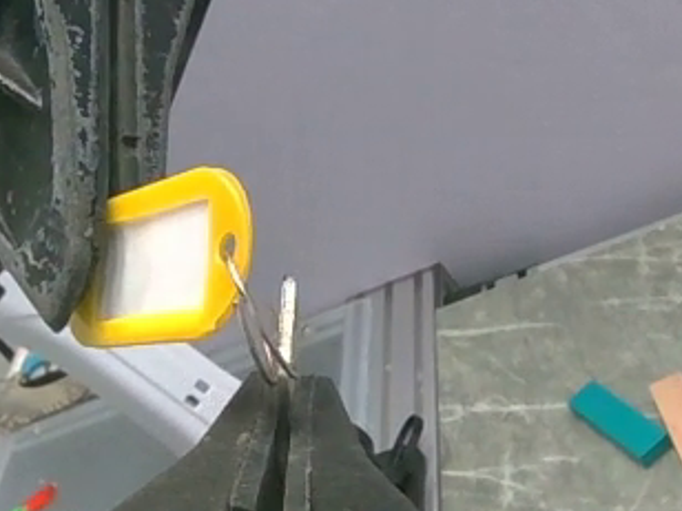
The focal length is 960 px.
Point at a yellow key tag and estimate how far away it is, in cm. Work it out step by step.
Position in the image: (176, 224)
Endpoints: (161, 182), (161, 341)
Span in pixels = 341 - 182 = 159 px
Physical span ≈ 2.2 cm
Distance = focal length × physical span / span in pixels = 960 × 2.2 / 159 = 13.3 cm
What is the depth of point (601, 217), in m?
0.809
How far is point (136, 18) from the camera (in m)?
0.159
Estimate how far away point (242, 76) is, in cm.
74.4
